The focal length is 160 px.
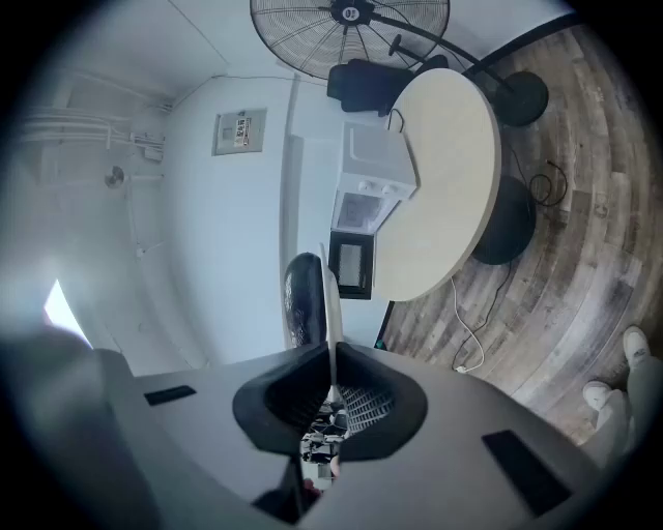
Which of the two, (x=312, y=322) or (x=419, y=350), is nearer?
(x=312, y=322)

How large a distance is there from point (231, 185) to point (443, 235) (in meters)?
1.711

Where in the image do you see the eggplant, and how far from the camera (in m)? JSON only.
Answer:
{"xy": [303, 301], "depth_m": 0.135}

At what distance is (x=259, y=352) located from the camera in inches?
85.47

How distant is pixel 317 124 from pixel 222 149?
3.137 feet

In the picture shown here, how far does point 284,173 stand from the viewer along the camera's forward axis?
1329mm

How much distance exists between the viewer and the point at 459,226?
0.287 metres

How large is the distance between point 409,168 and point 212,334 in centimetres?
305.0

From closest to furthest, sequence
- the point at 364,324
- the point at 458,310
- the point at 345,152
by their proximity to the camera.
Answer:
the point at 345,152 → the point at 458,310 → the point at 364,324

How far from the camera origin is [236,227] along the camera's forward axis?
1.416m

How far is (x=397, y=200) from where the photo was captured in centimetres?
54.5

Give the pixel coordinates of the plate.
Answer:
(332, 312)

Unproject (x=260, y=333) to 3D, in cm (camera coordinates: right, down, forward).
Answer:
(-104.4, 95.7, 200.0)

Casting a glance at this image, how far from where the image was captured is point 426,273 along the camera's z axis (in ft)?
1.323

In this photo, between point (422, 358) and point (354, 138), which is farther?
point (422, 358)

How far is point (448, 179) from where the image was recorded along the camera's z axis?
31.0cm

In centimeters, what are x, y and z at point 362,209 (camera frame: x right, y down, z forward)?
(15.9, -32.4, 84.9)

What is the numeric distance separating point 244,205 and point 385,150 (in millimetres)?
1386

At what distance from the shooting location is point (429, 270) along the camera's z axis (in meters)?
0.391
